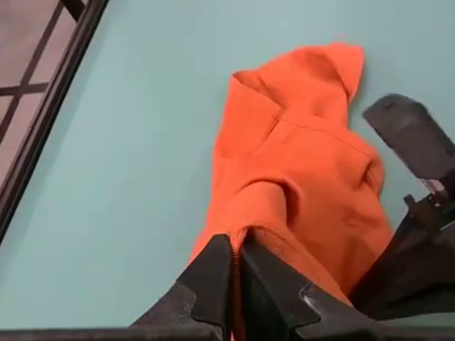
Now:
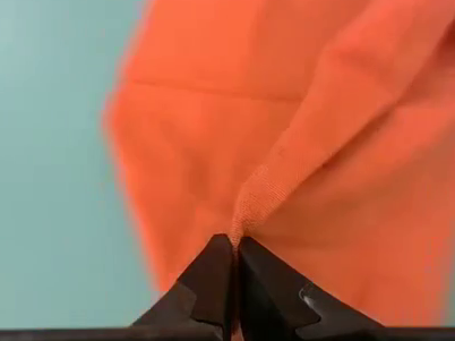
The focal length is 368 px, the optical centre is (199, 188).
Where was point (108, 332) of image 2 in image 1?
on the gripper
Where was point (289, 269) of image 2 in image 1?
on the gripper
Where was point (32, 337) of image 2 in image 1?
on the gripper
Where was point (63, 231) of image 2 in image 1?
out of view
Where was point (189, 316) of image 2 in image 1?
on the gripper
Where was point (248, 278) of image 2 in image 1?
on the gripper
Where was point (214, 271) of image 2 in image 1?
on the gripper
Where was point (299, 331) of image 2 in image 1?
on the gripper
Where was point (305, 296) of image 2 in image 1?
on the gripper
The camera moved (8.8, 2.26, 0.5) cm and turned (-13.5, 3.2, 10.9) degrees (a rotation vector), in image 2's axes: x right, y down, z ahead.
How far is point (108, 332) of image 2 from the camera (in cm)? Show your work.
Match in image 1: it moves with the camera, so can't triangulate
Depth by eye ~ 3.6 cm
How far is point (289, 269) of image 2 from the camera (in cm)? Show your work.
Match in image 1: it moves with the camera, so can't triangulate
Depth by eye ~ 8.2 cm
